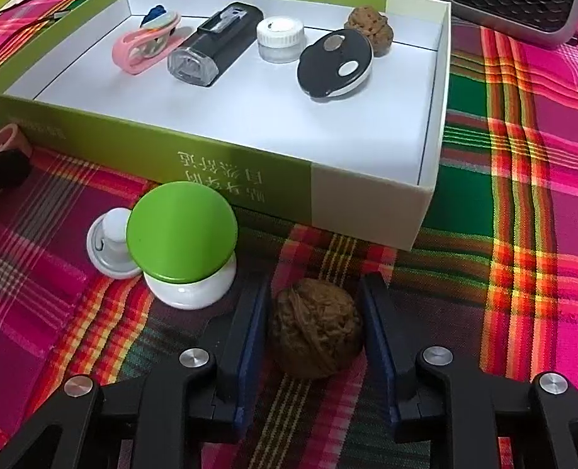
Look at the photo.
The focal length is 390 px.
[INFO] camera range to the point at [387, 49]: 0.20 m.
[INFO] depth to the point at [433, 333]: 0.12 m.
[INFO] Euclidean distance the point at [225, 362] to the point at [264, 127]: 0.12 m.
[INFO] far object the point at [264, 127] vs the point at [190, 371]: The point at [264, 127].
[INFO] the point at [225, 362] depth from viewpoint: 0.08 m.
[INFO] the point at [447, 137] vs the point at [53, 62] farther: The point at [53, 62].
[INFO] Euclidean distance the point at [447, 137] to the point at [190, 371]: 0.15 m.
